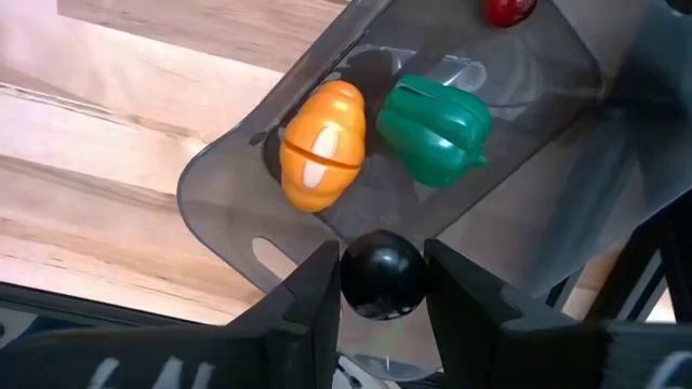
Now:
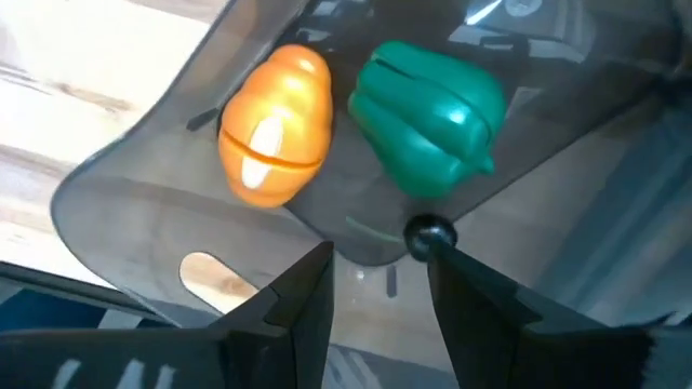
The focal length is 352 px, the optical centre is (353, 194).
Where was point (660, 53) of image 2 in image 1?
[586, 86]
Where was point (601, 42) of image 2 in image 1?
[547, 79]
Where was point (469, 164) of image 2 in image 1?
[471, 156]
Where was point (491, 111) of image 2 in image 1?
[483, 118]
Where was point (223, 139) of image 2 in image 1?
[284, 150]
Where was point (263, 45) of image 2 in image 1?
[305, 85]
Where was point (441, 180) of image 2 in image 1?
[452, 167]
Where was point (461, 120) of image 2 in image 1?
[464, 122]
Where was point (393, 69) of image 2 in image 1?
[413, 92]
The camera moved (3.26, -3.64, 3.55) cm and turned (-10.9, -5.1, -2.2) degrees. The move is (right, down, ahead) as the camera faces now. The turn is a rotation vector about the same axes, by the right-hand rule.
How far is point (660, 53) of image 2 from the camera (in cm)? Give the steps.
In image 1: (586, 86)
Lens distortion: small
With the camera's turn undone = (586, 86) rotated by (10.9, 5.1, 2.2) degrees = (663, 8)
Shift in y = 8 - 53 = -45 px
Pixels from centre = 8 - 194 = -186 px
Depth = (focal length * move down - pixels from centre * move ahead) / shift = (352 * (-3.64) - (-186) * 3.55) / (-45) = (-1281.28 - (-660.3)) / (-45) = -620.98 / (-45) = 13.8 cm
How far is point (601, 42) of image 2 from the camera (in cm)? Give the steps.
In image 1: (547, 79)
Lens distortion: small
With the camera's turn undone = (547, 79) rotated by (10.9, 5.1, 2.2) degrees = (616, -1)
Shift in y = -1 - 42 = -43 px
Pixels from centre = -1 - 194 = -195 px
Depth = (focal length * move down - pixels from centre * move ahead) / shift = (352 * (-3.64) - (-195) * 3.55) / (-43) = (-1281.28 - (-692.25)) / (-43) = -589.03 / (-43) = 13.7 cm
